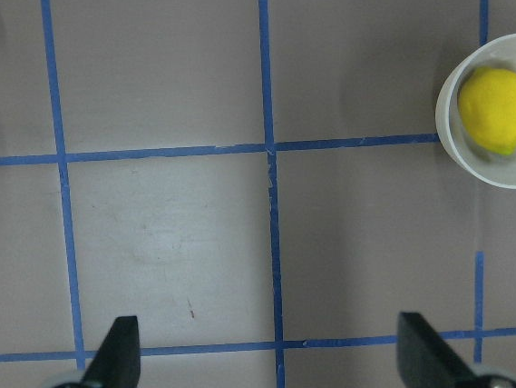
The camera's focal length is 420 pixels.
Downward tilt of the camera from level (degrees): 79
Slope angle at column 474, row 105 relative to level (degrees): 66
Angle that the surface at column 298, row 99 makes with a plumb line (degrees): 90
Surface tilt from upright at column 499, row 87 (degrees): 72
